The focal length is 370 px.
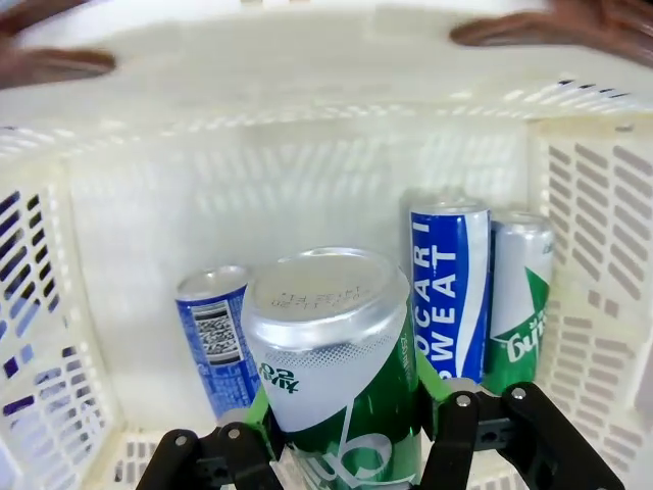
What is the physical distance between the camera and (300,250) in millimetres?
246

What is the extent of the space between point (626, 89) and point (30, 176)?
31.1cm

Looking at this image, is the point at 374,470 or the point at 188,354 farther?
the point at 188,354

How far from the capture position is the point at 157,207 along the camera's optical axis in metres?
0.23

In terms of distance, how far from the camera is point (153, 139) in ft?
0.70

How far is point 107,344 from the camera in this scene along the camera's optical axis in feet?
0.83

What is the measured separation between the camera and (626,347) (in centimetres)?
16.1

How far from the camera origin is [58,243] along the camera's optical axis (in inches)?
8.43

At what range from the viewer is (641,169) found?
140 millimetres

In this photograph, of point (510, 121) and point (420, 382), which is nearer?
point (420, 382)

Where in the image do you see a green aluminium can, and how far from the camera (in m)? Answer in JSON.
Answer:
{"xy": [342, 384], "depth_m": 0.096}

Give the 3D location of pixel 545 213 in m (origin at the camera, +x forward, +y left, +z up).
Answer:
(0.237, -0.154, 0.037)

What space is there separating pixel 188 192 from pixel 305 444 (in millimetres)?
182

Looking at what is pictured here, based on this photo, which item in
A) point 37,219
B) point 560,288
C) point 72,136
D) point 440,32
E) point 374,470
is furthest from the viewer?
point 560,288

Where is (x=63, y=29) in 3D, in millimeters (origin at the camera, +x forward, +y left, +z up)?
(41, 47, 41)

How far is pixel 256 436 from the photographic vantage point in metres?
0.10

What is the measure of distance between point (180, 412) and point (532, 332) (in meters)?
0.28

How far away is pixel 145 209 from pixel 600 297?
0.30 meters
